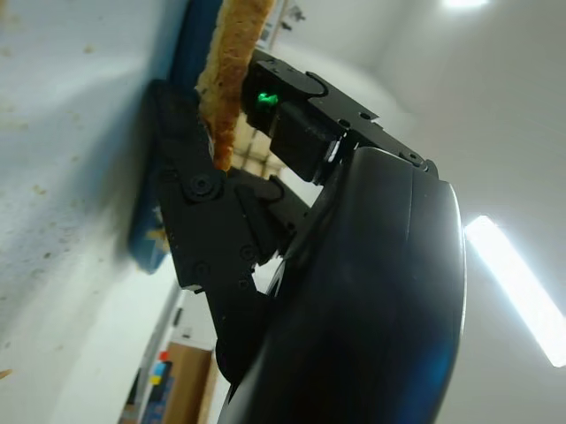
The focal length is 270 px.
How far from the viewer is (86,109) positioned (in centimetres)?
6.1

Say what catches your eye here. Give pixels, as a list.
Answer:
- bread (232,79)

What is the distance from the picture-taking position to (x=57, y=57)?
46 millimetres

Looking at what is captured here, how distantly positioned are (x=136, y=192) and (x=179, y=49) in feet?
0.204

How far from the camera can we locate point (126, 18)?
62 millimetres

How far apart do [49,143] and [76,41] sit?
0.068 ft

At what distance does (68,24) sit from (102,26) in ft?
0.036

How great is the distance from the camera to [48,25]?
41mm

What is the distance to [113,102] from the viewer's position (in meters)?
0.072

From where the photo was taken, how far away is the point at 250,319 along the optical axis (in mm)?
69

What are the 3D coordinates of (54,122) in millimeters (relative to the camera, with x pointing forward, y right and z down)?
(53, -45, -17)

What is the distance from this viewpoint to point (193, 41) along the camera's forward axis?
0.335 feet

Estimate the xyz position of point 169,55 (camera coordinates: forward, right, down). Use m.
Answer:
(0.100, -0.040, -0.058)

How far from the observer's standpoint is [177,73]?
0.106 metres

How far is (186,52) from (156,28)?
2.3 centimetres
